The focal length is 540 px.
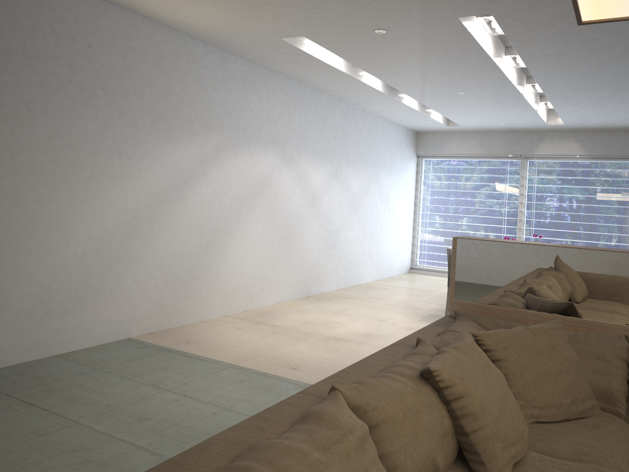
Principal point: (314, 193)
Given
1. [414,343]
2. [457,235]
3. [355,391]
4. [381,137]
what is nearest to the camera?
[355,391]

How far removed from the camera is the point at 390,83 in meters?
6.01

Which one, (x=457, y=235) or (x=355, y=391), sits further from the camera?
(x=457, y=235)

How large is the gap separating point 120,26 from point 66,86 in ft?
2.19

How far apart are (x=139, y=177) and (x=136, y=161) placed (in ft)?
0.42

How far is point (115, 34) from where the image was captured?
4.00 metres

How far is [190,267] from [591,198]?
6.50 meters

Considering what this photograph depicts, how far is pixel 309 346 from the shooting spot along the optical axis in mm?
4292

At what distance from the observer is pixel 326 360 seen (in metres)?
3.95

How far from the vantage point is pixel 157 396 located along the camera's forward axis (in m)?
3.06

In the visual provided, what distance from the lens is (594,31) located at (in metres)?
3.93

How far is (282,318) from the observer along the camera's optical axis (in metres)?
5.29

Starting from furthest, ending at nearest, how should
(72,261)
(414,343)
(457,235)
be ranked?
1. (457,235)
2. (72,261)
3. (414,343)

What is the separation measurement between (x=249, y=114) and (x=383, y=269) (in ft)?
13.6

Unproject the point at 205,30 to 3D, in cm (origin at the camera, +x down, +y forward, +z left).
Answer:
(-134, 447, 90)

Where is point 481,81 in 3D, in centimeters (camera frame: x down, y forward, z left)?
(-116, 564, -174)

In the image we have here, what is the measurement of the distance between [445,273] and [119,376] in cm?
696

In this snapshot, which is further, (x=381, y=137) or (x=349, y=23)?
(x=381, y=137)

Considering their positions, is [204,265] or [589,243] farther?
[589,243]

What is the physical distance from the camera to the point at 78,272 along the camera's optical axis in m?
3.82

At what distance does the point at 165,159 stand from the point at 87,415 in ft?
7.32

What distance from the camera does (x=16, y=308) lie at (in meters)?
3.44

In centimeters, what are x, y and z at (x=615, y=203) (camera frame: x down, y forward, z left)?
(15, 823, -456)
